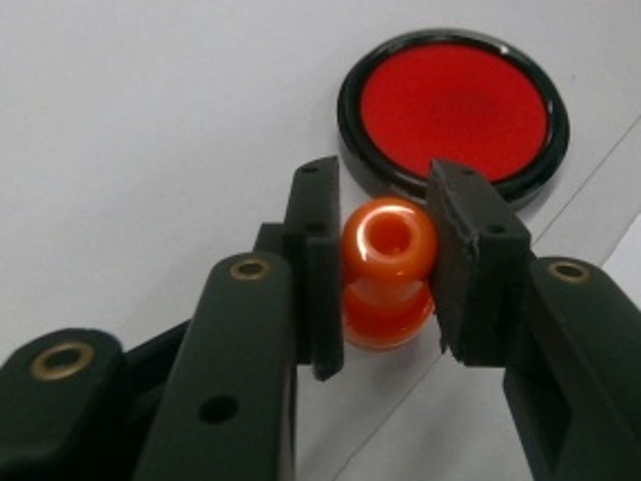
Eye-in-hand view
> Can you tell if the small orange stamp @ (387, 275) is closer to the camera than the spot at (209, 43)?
Yes
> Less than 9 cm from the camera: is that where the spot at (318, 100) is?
No
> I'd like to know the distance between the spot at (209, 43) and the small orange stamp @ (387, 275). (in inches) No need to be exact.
5 in
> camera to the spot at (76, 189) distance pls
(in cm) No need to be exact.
15 cm
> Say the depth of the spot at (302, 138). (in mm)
153 mm
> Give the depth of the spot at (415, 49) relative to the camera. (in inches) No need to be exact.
6 in
